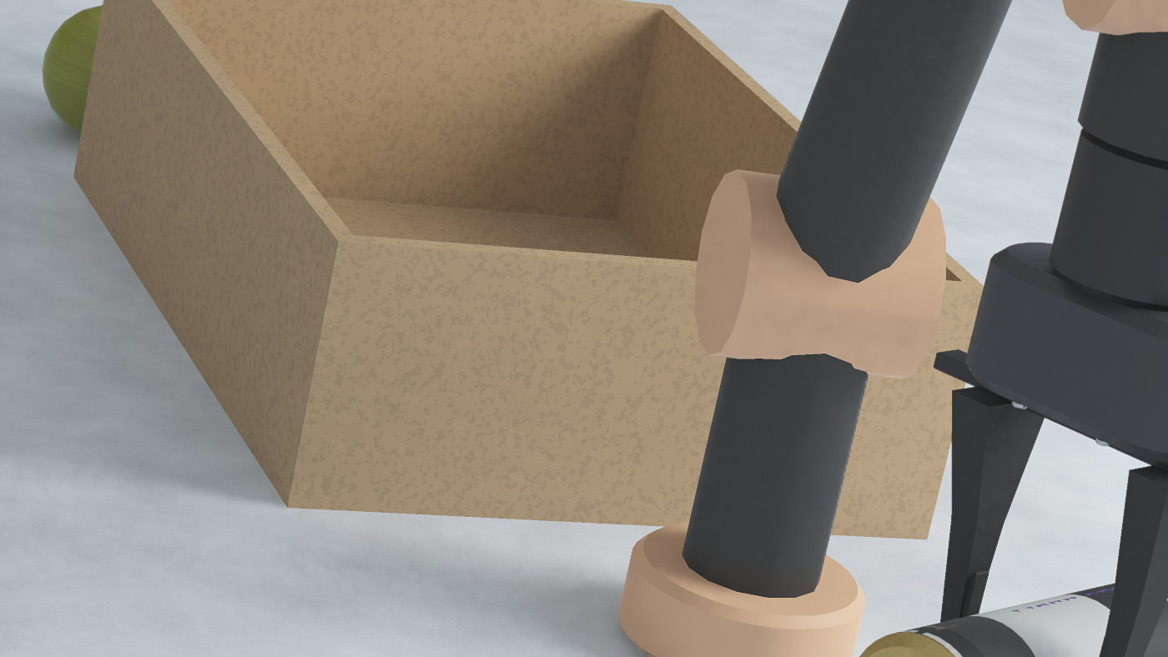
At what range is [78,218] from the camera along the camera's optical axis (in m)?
2.062

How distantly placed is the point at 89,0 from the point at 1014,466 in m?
1.121

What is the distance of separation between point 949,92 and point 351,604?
322mm

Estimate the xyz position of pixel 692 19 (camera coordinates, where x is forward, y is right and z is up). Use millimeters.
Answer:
(2645, 68, 193)

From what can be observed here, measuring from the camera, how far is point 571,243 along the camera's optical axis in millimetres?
2169

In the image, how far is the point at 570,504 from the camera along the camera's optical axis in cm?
181.8

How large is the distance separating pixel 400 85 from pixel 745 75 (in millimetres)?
181

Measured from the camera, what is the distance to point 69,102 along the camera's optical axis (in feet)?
7.069

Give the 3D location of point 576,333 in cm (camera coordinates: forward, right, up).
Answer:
(178.7, -0.3, -0.2)

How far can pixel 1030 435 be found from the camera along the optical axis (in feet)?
4.620

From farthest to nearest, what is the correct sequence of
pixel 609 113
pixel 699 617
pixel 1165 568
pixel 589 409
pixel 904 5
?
1. pixel 609 113
2. pixel 589 409
3. pixel 699 617
4. pixel 904 5
5. pixel 1165 568

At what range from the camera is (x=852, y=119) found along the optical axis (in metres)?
1.595

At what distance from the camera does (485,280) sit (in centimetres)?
176.3

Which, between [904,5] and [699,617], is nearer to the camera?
[904,5]

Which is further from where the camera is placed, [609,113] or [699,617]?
[609,113]

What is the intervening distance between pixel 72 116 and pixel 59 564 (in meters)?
0.530

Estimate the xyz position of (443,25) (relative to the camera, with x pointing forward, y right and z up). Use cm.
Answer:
(214.5, -7.1, 15.4)

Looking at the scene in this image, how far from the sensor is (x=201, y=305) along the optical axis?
190.4cm

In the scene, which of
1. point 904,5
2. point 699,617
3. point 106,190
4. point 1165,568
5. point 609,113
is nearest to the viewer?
point 1165,568

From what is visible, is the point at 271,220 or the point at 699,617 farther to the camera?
the point at 271,220

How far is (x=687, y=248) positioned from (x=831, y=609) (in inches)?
18.30

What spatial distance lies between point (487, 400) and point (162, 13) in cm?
31.5

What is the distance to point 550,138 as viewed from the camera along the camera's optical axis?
2.190 metres
